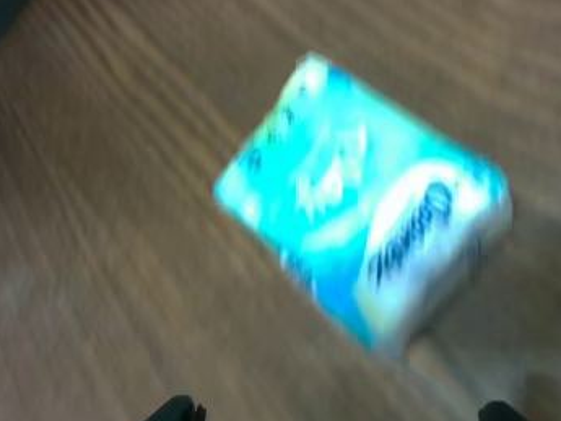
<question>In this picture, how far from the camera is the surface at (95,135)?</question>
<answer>around 23.9 centimeters</answer>
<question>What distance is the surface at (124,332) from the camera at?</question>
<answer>around 19.8 centimeters</answer>
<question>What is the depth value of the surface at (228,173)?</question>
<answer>around 16.0 centimeters</answer>
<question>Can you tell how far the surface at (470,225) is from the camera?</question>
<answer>around 12.2 centimeters</answer>
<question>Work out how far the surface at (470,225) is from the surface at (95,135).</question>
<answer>around 17.3 centimeters</answer>
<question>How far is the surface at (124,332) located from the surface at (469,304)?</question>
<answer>around 12.4 centimeters</answer>
